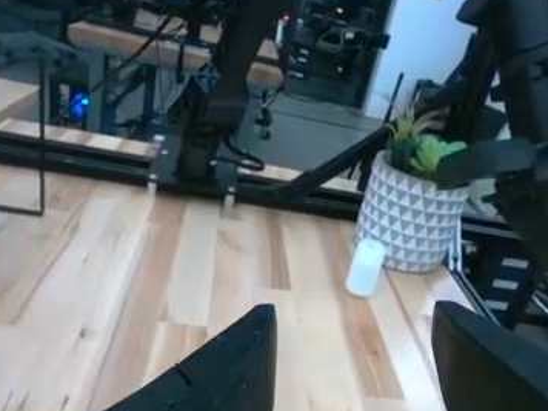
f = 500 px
[INFO] the surface at x=545, y=311 distance from lens: 2.2 m
[INFO] range the surface at x=539, y=48 to the surface at x=159, y=51: 1.8 m
[INFO] distance camera to the surface at x=497, y=263: 0.8 m
